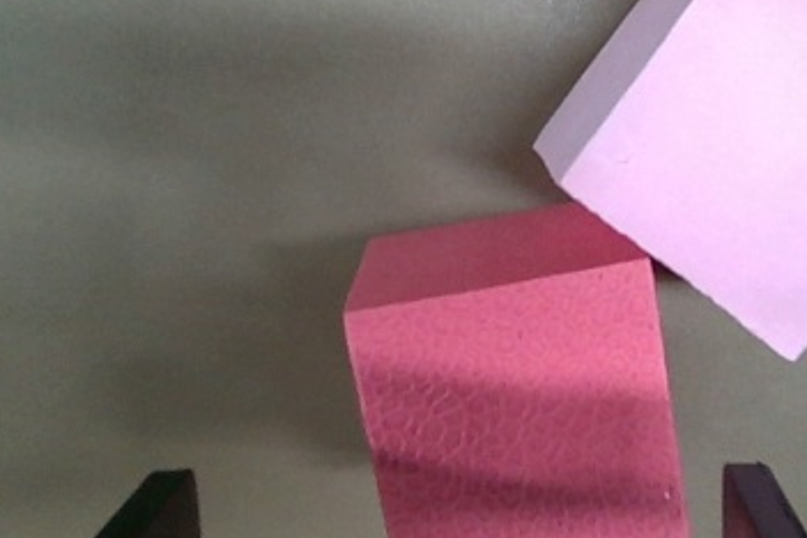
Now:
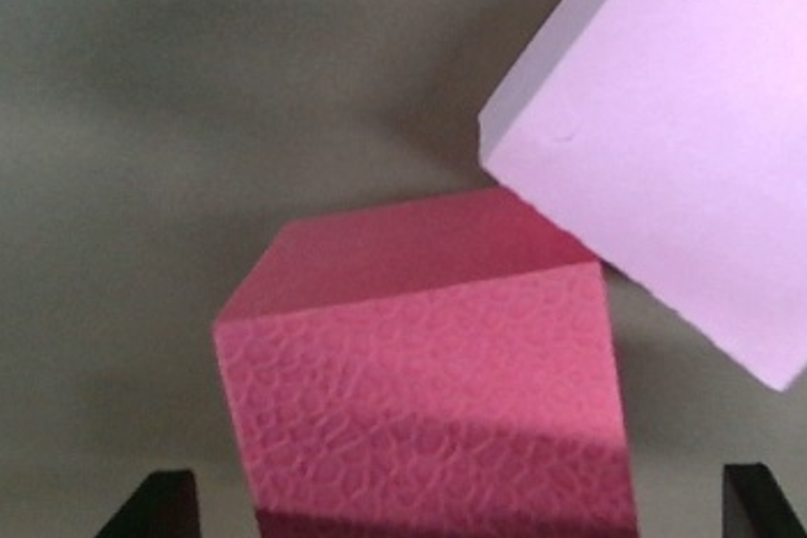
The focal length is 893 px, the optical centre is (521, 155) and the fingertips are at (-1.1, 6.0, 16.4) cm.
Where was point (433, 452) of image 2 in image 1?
[518, 415]
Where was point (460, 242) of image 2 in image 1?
[531, 247]
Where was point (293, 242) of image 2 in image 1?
[384, 251]
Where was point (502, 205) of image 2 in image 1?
[557, 220]
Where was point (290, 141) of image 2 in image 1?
[373, 170]
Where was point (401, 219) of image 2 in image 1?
[474, 232]
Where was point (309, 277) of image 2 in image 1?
[410, 276]
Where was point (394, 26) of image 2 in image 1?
[460, 72]
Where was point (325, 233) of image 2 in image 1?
[408, 246]
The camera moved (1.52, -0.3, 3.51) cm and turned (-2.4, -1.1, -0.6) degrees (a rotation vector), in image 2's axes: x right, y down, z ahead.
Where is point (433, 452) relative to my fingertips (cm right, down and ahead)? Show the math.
Match in image 1: (518, 415)
Lens distortion: small
Corrected for the turn = (518, 415) rotated by (2.4, 1.1, 0.6) degrees = (533, 375)
Shift in x = 533 − 433 = 100 px
Pixels from centre = 533 − 521 = 12 px
Depth = (focal length × move right − pixels from centre × move ahead) / shift = (893 × 1.52 − 12 × 3.51) / 100 = (1357.36 − 42.12) / 100 = 1315.24 / 100 = 13.2 cm
Right of the camera = (x − centre x) × depth / focal length = (433 − 521) × 13.2 / 893 = -1.3 cm
Down from the camera = (y − centre y) × depth / focal length = (452 − 155) × 13.2 / 893 = 4.4 cm
From the fingertips = (right, down, depth) − fingertips = (-1.3, 4.4, 13.2) − (-1.1, 6.0, 16.4) = (-0.2, -1.6, -3.2) cm
Would closing now pinch that exact spot? no
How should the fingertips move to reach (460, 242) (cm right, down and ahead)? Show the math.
Match in image 1: (531, 247)
Lens distortion: small
Corrected for the turn = (531, 247) rotated by (2.4, 1.1, 0.6) degrees = (547, 210)
Shift in x = 547 − 460 = 87 px
Pixels from centre = 547 − 521 = 26 px
Depth = (focal length × move right − pixels from centre × move ahead) / shift = (893 × 1.52 − 26 × 3.51) / 87 = (1357.36 − 91.26) / 87 = 1266.1 / 87 = 14.6 cm
Right of the camera = (x − centre x) × depth / focal length = (460 − 521) × 14.6 / 893 = -1.0 cm
Down from the camera = (y − centre y) × depth / focal length = (242 − 155) × 14.6 / 893 = 1.4 cm
From the fingertips = (right, down, depth) − fingertips = (-1.0, 1.4, 14.6) − (-1.1, 6.0, 16.4) = (0.1, -4.6, -1.8) cm
Would closing now pinch that exact spot? no
